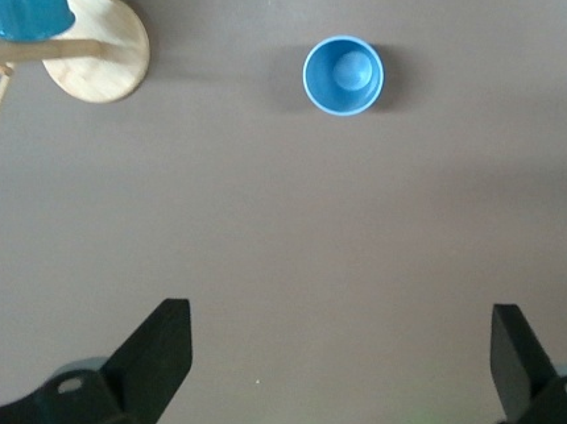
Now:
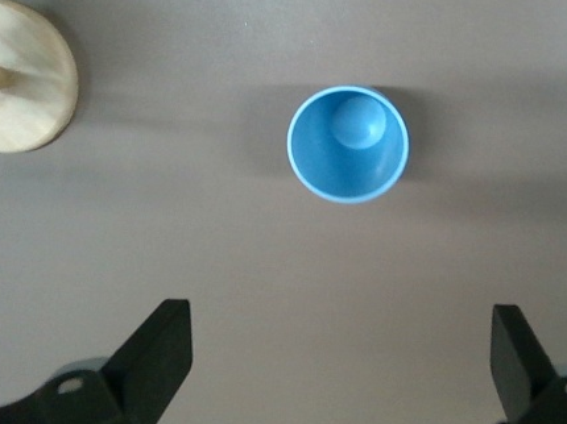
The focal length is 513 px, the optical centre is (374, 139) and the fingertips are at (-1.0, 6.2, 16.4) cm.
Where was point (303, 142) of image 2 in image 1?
[313, 78]
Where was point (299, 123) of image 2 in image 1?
[311, 63]
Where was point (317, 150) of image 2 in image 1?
[322, 86]
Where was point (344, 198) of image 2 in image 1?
[341, 112]
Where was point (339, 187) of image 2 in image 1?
[337, 105]
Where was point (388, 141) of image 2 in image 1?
[373, 81]
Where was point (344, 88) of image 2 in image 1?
[341, 38]
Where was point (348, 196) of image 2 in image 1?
[344, 111]
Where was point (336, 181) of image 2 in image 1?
[335, 101]
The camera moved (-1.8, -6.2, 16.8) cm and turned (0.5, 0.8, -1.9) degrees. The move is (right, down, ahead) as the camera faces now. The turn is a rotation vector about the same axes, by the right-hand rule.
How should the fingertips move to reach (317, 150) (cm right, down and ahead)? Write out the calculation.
Match in image 1: (322, 86)
Lens distortion: small
Corrected for the turn = (322, 86) rotated by (-0.5, -0.8, 1.9) degrees = (317, 89)
Parallax in y = 89 - 150 = -61 px
Pixels from centre = 89 - 139 = -50 px
Depth = (focal length * move down - pixels from centre * move ahead) / parallax = (513 * (-6.2) - (-50) * 16.8) / (-61) = (-3180.6 - (-840)) / (-61) = -2340.6 / (-61) = 38.4 cm
Right of the camera = (x - centre x) * depth / focal length = (317 - 374) * 38.4 / 513 = -4.3 cm
Down from the camera = (y - centre y) * depth / focal length = (150 - 139) * 38.4 / 513 = 0.8 cm
From the fingertips = (right, down, depth) - fingertips = (-4.3, 0.8, 38.4) - (-1.0, 6.2, 16.4) = (-3.3, -5.4, 22.0) cm
If I closed now, would that point be between the fingertips? no
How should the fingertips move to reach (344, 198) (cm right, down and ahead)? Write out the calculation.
Match in image 1: (341, 112)
Lens distortion: small
Corrected for the turn = (341, 112) rotated by (-0.5, -0.8, 1.9) degrees = (335, 115)
Parallax in y = 115 - 198 = -83 px
Pixels from centre = 115 - 139 = -24 px
Depth = (focal length * move down - pixels from centre * move ahead) / parallax = (513 * (-6.2) - (-24) * 16.8) / (-83) = (-3180.6 - (-403.2)) / (-83) = -2777.4 / (-83) = 33.5 cm
Right of the camera = (x - centre x) * depth / focal length = (344 - 374) * 33.5 / 513 = -2.0 cm
Down from the camera = (y - centre y) * depth / focal length = (198 - 139) * 33.5 / 513 = 3.9 cm
From the fingertips = (right, down, depth) - fingertips = (-2.0, 3.9, 33.5) - (-1.0, 6.2, 16.4) = (-1.0, -2.3, 17.1) cm
If I closed now, would that point be between the fingertips? no
